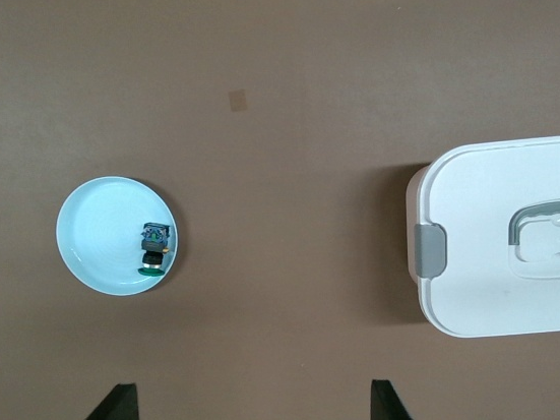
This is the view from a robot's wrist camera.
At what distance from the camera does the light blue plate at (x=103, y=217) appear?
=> 612 mm
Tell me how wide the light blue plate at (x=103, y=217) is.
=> 183 mm
